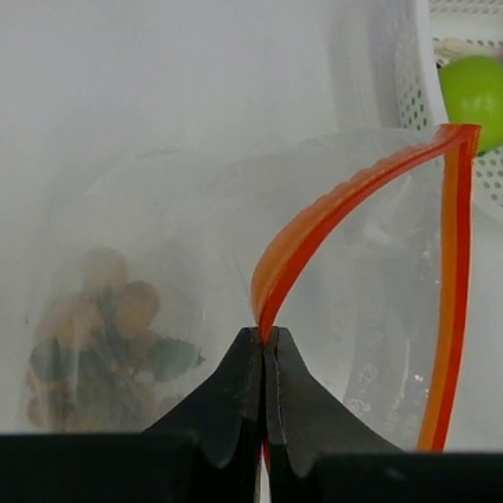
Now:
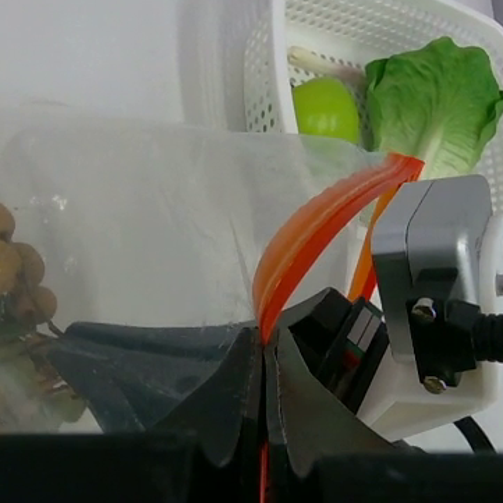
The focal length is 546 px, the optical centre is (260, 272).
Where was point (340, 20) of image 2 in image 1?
[497, 1]
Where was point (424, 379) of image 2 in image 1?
moved
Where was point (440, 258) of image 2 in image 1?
moved
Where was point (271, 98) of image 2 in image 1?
[421, 95]
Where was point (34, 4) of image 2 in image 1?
[201, 47]
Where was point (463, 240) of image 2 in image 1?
moved
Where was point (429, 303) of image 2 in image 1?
moved
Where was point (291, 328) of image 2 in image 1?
moved
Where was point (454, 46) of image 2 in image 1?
out of view
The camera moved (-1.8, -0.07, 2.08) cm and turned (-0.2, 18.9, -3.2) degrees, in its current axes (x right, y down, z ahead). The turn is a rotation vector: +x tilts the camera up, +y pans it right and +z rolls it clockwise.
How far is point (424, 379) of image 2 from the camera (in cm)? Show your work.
In image 1: it moved, so can't triangulate
Depth by eye ~ 13.5 cm
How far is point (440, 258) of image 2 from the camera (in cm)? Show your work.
In image 1: it moved, so can't triangulate
Depth by eye ~ 12.7 cm
